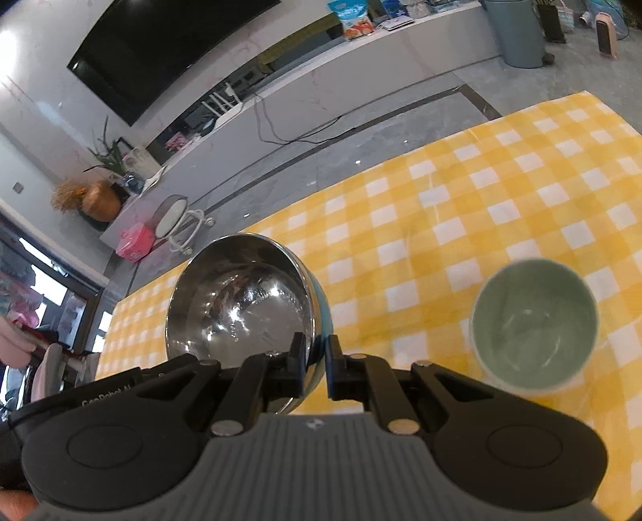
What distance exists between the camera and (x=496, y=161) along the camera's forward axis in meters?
0.27

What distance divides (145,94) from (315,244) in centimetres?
164.0

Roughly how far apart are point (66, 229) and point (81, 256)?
0.916 feet

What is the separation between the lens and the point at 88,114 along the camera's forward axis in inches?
52.69

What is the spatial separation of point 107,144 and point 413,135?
190.6 centimetres

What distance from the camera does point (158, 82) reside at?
1.23 meters

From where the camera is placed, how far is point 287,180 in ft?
4.18

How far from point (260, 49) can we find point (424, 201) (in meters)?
1.49

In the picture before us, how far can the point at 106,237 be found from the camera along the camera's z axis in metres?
2.01

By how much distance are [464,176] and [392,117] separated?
3.277ft

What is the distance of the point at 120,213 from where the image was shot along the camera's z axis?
186.7cm

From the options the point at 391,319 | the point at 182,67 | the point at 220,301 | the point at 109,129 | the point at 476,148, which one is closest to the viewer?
the point at 220,301

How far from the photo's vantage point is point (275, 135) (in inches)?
56.14

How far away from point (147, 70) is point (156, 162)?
680 millimetres

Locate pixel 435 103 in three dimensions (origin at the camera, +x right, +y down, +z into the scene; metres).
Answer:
(0.482, -0.677, 1.014)

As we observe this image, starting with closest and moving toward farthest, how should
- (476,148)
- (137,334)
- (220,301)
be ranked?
(220,301) < (476,148) < (137,334)

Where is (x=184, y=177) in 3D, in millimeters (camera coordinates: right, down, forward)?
(-787, -557, 1615)

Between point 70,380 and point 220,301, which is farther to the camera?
point 70,380

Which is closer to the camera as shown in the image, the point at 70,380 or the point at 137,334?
the point at 137,334

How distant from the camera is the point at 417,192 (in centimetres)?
31.3

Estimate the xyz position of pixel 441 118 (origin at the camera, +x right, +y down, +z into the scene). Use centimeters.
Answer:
(47.0, -57.0, 94.9)

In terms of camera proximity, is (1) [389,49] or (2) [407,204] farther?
(1) [389,49]

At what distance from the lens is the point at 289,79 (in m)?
1.21
